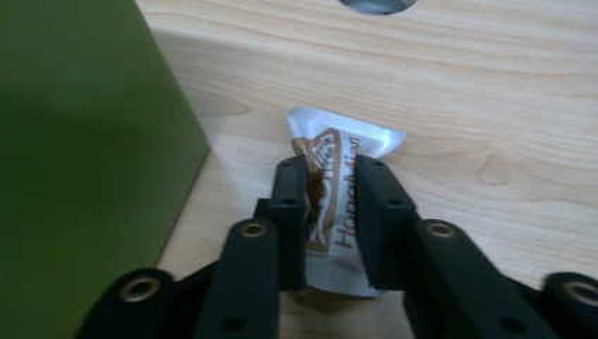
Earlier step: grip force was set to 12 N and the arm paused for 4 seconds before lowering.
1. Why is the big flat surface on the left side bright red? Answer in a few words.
It's green, not red.
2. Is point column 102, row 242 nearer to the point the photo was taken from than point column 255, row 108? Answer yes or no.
yes
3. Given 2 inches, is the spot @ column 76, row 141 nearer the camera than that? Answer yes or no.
no
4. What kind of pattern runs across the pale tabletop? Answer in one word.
Woodgrain
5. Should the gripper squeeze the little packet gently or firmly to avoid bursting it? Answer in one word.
Gently
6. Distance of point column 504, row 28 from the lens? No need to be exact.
6 inches
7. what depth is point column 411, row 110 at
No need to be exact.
5 inches
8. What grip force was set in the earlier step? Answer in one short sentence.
The grip force was set to 12 N.
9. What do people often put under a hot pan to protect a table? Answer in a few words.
A trivet or heat-proof mat
